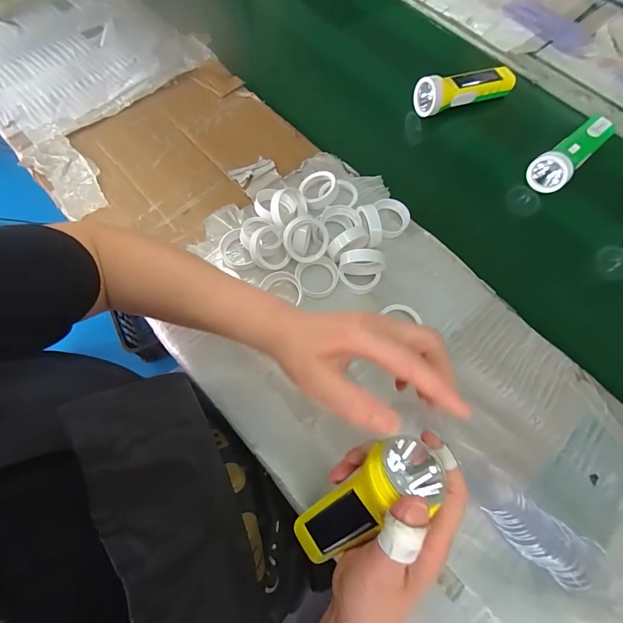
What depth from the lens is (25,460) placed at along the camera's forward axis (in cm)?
16.1

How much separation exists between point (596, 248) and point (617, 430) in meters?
0.279

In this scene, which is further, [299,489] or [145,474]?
[299,489]

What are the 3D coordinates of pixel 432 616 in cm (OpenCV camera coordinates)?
(10.9, 27.5, 30.6)

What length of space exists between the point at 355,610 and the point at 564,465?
0.280 m

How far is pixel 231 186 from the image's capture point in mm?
479

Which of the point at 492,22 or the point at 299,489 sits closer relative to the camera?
the point at 299,489

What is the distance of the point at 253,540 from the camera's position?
300 mm

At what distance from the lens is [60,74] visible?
55.0 centimetres

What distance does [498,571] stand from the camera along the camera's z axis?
0.321m

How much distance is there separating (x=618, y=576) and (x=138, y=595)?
42.6 cm

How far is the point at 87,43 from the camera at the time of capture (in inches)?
22.52

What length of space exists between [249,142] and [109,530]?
0.496 metres

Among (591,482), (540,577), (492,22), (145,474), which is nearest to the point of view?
(145,474)

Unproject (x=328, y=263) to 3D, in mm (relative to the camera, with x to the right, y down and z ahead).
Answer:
(22, -62, 435)

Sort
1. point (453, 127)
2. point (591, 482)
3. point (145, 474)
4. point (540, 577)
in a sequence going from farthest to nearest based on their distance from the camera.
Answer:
1. point (453, 127)
2. point (591, 482)
3. point (540, 577)
4. point (145, 474)

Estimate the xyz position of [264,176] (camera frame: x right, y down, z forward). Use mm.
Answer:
(-68, -194, 488)

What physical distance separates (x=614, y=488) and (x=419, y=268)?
1.021 feet

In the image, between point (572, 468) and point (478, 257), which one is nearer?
point (572, 468)

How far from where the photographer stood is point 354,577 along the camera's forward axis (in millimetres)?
217

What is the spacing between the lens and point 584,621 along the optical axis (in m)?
0.310

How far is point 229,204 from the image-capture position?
0.462 meters

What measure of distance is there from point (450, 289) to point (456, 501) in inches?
10.40
